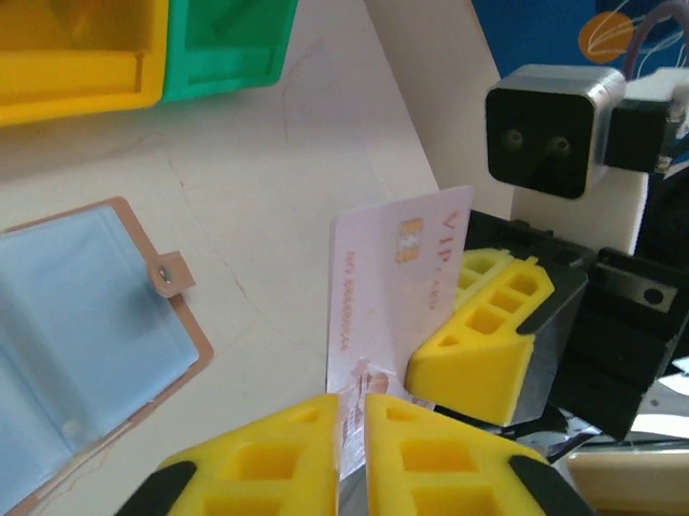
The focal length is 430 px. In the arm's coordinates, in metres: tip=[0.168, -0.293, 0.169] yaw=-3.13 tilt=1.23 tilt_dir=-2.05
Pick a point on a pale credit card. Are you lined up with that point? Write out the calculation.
Pale credit card: pixel (393, 291)
Where the gripper would land if lowered straight down: (65, 456)
Gap right in the image ≈ 0.010 m
Gap up in the image ≈ 0.033 m
Image right, in the arm's axes = (cos(yaw), sin(yaw)) = (cos(-3.13), sin(-3.13)) = (-1.000, -0.012)
Image up, in the arm's axes = (-sin(yaw), cos(yaw)) = (0.012, -1.000)
Move = gap right * image right + gap up * image up = 0.010 * (-1.000, -0.012) + 0.033 * (0.012, -1.000) = (-0.010, -0.033) m
New position = tip + move = (0.168, -0.293) + (-0.010, -0.033) = (0.158, -0.326) m
Length of the move = sqrt((-0.010)^2 + (-0.033)^2) = 0.034 m
Lined up (within 0.02 m)? 0.034 >= 0.02, so no
